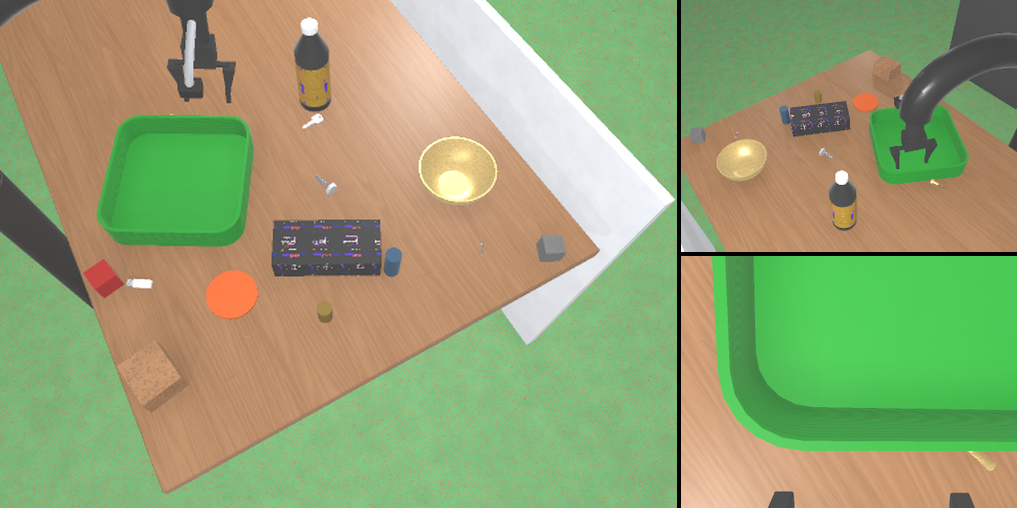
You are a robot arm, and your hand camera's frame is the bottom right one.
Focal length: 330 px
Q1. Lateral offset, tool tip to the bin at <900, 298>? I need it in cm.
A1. right by 1.9 cm

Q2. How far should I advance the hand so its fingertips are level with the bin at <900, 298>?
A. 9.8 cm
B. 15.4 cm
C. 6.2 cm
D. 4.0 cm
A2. A. 9.8 cm

